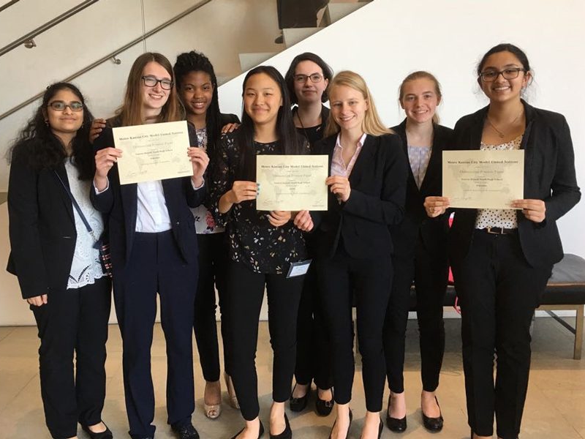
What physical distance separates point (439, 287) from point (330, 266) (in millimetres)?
572

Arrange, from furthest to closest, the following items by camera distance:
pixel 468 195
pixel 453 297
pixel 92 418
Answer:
pixel 453 297, pixel 92 418, pixel 468 195

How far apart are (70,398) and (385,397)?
1.56 metres

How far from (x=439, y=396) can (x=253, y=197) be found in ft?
5.30

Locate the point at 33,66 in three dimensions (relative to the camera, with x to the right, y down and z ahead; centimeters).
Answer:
(-189, -112, 334)

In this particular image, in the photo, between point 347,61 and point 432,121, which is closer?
point 432,121

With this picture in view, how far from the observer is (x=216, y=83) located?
210cm

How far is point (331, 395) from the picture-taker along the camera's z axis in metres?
2.36

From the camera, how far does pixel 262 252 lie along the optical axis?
1812 millimetres

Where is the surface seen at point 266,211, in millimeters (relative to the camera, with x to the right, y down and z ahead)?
(-103, -33, 1824)

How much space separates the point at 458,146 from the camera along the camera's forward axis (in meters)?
1.86

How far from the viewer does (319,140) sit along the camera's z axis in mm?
1910

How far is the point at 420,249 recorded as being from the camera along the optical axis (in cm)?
206

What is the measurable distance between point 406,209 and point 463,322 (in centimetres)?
51

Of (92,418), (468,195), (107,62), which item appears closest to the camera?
(468,195)

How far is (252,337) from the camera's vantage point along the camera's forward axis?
1927 mm

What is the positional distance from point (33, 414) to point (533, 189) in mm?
2579

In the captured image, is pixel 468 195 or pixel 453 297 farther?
pixel 453 297

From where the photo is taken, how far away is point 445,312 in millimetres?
3647

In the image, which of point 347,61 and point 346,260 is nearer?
point 346,260

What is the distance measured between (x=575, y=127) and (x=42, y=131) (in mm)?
3420

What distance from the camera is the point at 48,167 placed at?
1726 mm

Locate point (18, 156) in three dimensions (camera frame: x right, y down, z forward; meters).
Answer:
(-1.04, -0.24, 1.74)
